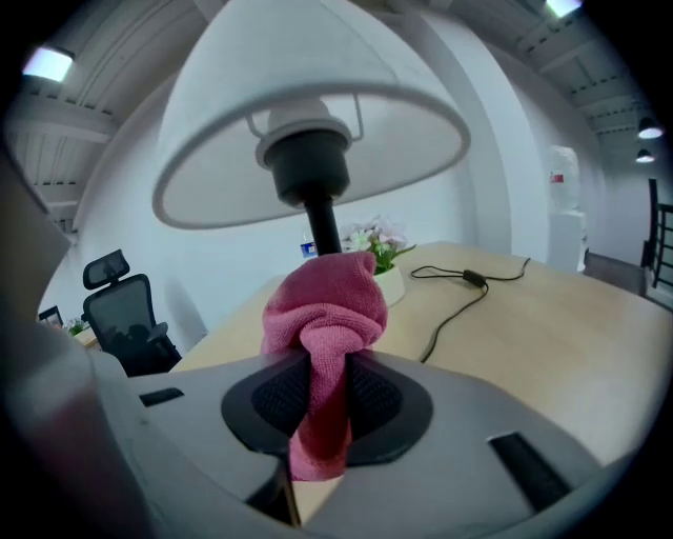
<question>Tell me how far into the scene the pink cloth seen at (322, 315) sits, measured from the camera.
[a] 0.159 m [b] 0.091 m</question>
<answer>b</answer>
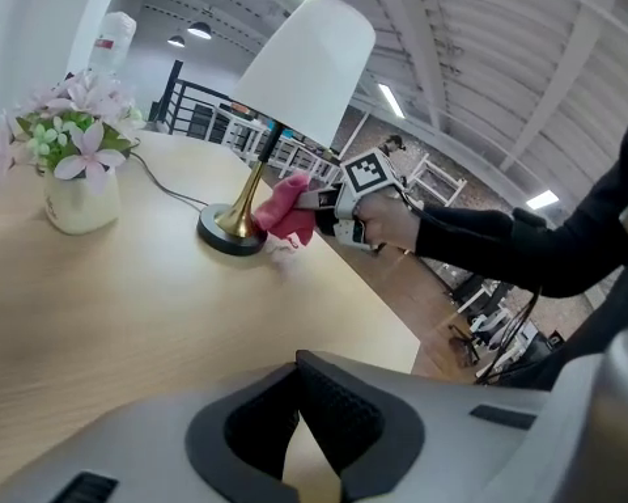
<question>Tell me how far into the scene the cloth seen at (287, 208) sits, measured from the camera.
[a] 0.366 m [b] 0.603 m</question>
<answer>a</answer>
